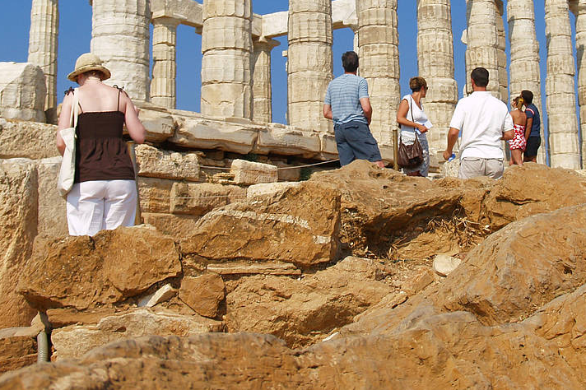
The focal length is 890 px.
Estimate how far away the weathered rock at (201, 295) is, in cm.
514.1
